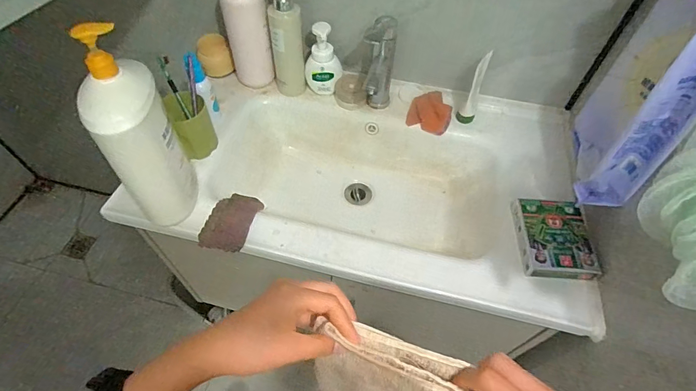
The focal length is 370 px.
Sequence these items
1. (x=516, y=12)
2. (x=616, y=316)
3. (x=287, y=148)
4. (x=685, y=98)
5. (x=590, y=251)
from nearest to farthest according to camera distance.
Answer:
(x=685, y=98) < (x=616, y=316) < (x=590, y=251) < (x=516, y=12) < (x=287, y=148)

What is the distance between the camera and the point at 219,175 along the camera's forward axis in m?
0.725

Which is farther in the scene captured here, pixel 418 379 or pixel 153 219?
pixel 153 219

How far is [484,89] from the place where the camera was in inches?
31.43

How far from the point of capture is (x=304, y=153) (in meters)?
0.871

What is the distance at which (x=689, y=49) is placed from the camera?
1.307 feet

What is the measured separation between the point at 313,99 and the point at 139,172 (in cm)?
43.0

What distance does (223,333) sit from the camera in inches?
11.49

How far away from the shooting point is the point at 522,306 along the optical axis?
1.827ft

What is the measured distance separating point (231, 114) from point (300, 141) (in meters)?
0.162

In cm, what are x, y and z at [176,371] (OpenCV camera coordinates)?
(-13.2, 13.5, 28.3)

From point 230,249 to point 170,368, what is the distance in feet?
1.071

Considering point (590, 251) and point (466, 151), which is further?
point (466, 151)

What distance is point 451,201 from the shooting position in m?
0.792

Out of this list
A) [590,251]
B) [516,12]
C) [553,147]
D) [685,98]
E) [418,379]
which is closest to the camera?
[418,379]

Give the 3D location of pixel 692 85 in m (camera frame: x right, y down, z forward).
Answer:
(0.400, -0.128, 0.427)

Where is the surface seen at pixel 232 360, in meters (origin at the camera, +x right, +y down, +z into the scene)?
(-0.091, 0.130, 0.289)

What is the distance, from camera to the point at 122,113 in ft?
1.542

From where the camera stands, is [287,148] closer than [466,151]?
No

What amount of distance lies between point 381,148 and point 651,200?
58.5cm

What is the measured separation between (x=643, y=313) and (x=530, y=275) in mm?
141

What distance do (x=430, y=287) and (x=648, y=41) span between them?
471 mm

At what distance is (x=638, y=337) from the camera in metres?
0.464
